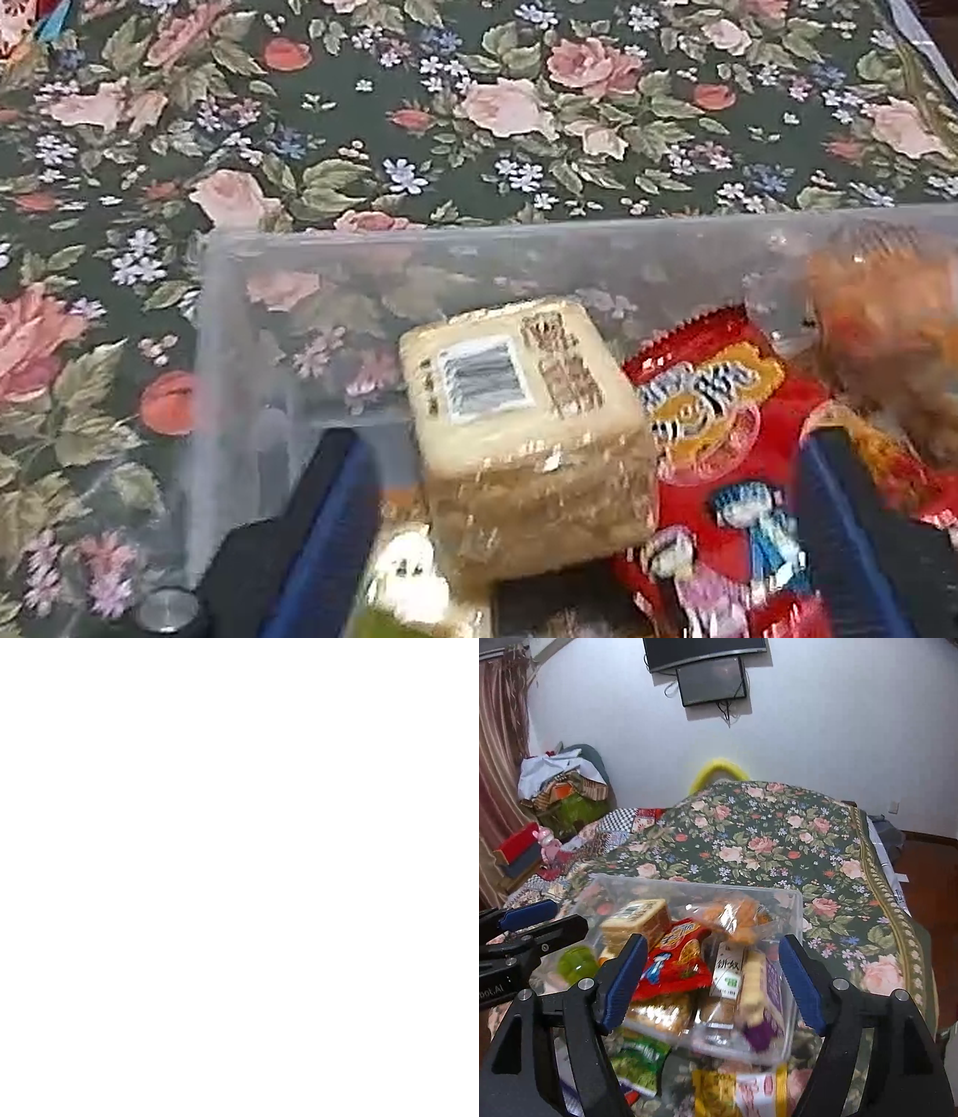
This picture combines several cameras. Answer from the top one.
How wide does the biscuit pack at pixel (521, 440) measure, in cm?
5.3 cm
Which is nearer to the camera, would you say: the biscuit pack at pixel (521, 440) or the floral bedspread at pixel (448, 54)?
the biscuit pack
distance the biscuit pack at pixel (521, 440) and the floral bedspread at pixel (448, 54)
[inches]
14.2 in
